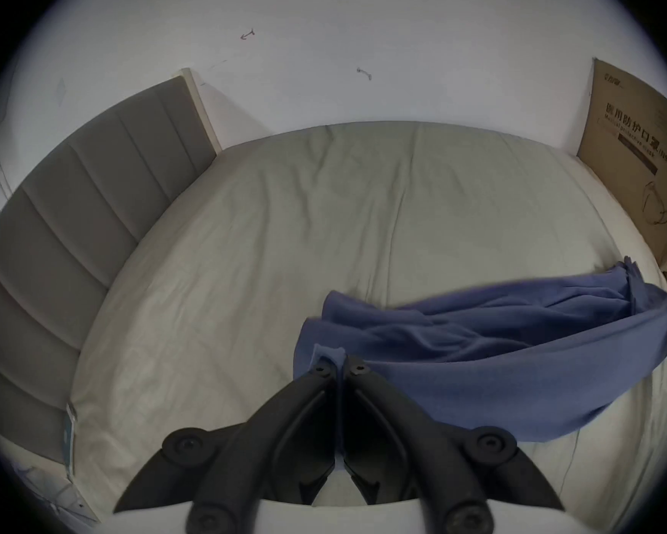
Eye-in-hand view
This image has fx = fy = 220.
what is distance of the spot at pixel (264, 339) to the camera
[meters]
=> Its depth is about 0.205 m.
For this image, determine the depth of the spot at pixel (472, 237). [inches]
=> Around 9.5 in.
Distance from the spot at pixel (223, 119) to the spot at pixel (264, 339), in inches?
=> Approximately 32.8 in.
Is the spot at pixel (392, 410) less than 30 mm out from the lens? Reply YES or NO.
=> NO
